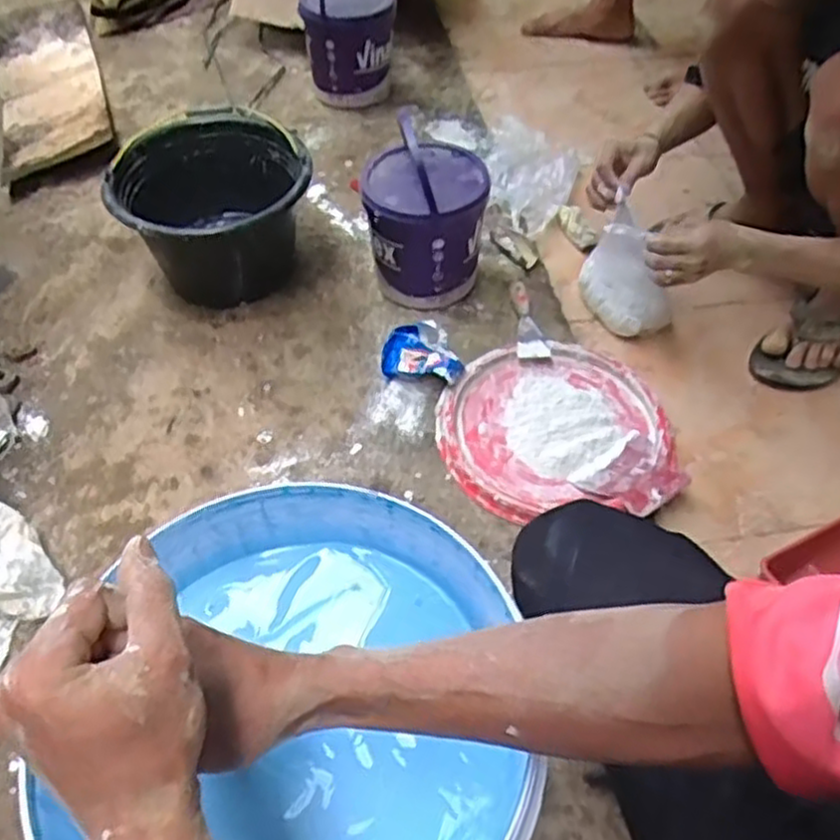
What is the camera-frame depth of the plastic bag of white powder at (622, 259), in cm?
108.6
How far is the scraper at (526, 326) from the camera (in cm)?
113.5
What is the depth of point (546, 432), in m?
1.00
